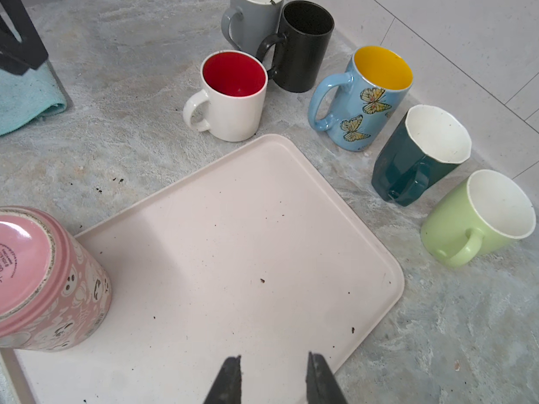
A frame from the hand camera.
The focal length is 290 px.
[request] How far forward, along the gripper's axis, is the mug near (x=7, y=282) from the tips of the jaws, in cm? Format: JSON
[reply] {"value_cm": 8.8}
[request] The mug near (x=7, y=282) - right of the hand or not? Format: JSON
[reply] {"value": false}
